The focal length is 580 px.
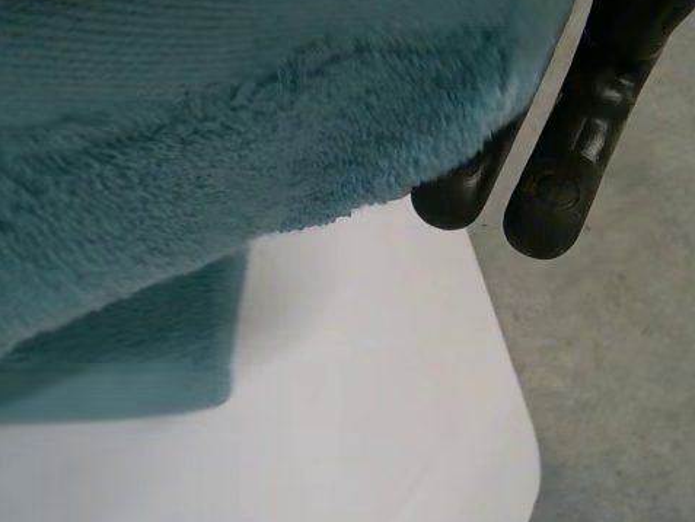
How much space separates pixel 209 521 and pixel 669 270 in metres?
0.445

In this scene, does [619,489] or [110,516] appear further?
[619,489]

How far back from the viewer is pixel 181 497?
0.702 feet

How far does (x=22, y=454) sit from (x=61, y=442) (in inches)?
0.48

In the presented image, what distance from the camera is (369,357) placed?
13.78 inches

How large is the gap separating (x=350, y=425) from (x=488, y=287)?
1.003 ft

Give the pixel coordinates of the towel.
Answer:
(166, 175)

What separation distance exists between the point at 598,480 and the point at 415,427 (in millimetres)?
295

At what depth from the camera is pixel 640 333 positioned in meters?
0.520

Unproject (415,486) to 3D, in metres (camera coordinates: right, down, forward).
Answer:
(0.043, 0.140, 0.360)

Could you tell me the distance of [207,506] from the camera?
22.3cm

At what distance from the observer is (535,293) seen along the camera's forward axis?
558mm

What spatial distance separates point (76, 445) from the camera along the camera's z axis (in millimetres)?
186

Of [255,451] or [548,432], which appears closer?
[255,451]

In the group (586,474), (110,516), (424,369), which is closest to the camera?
(110,516)

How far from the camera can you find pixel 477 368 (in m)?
0.499

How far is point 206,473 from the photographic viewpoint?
0.226 metres

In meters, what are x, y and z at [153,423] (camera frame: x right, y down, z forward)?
(-0.070, 0.059, 0.212)
